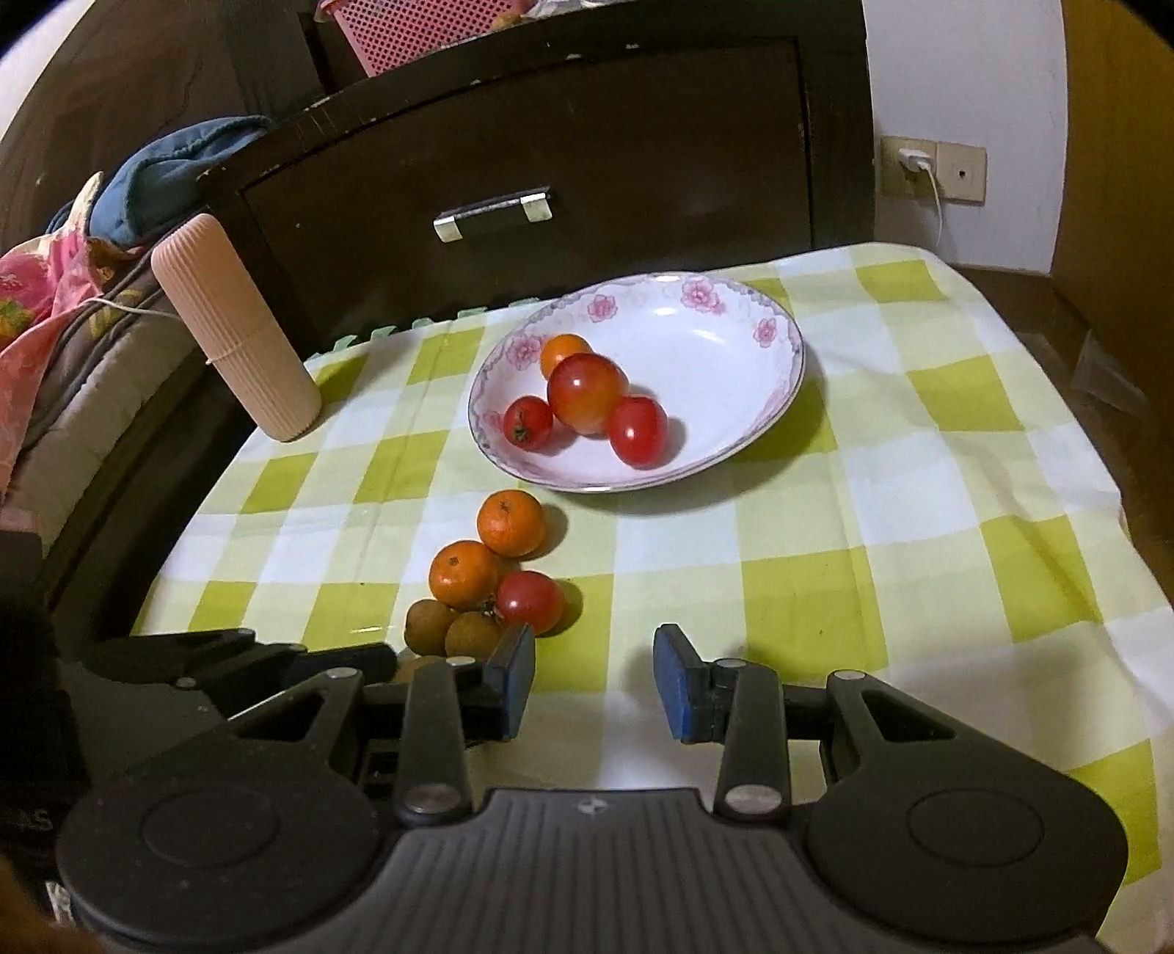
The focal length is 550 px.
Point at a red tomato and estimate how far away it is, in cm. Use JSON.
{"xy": [529, 601], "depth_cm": 22.4}
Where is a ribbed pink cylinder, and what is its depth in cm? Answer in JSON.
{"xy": [235, 338], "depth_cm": 30.8}
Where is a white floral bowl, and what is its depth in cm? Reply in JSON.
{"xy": [742, 344], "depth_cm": 30.1}
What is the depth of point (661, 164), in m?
0.32
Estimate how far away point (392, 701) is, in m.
0.09
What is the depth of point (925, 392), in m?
0.26
